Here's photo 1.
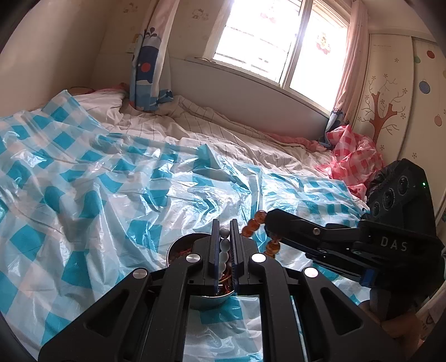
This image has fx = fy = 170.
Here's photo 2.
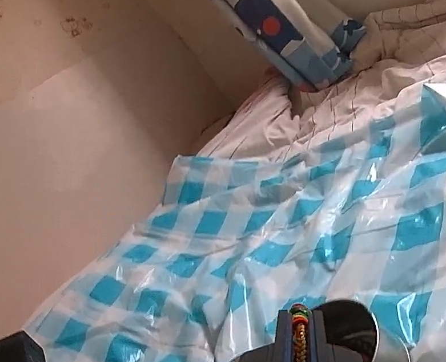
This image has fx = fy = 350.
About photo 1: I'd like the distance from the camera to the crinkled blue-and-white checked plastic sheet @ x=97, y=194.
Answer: about 0.23 m
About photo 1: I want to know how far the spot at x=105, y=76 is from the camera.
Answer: about 0.78 m
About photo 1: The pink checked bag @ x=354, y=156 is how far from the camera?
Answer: about 0.91 m
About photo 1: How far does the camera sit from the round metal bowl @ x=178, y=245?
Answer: about 0.21 m
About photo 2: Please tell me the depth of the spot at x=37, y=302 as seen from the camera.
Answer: about 0.80 m
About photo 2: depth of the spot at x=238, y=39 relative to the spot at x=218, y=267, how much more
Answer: about 0.69 m
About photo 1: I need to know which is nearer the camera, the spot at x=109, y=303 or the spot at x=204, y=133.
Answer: the spot at x=109, y=303
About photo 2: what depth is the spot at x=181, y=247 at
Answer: about 0.68 m
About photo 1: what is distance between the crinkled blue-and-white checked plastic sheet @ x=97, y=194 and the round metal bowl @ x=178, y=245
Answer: about 0.16 m
